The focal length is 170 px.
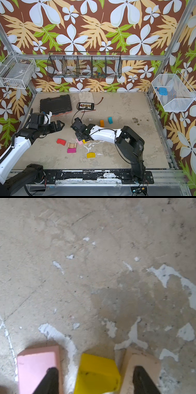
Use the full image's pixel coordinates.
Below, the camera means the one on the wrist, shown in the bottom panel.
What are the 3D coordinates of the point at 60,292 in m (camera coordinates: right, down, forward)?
(-0.032, -0.004, 0.148)

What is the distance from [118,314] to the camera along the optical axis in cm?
15.0

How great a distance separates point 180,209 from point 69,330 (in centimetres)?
13.7

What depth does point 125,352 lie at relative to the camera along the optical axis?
149mm

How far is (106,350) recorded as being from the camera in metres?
0.151

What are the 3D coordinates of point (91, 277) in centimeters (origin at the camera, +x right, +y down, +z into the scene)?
(-0.6, -1.5, 14.9)

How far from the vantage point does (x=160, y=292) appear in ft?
0.495

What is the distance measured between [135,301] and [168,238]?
5.9 centimetres

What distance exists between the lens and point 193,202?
0.493 feet

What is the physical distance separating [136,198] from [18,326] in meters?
0.144

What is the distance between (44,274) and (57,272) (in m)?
0.011

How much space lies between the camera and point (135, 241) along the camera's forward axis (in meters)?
0.149

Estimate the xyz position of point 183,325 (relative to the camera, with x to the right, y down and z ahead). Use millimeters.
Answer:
(71, 22, 152)

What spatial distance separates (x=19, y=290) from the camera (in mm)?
147

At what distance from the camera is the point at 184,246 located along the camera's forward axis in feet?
0.495

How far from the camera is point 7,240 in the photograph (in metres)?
0.145

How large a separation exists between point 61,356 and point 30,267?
74 mm

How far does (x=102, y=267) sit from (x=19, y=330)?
85 millimetres
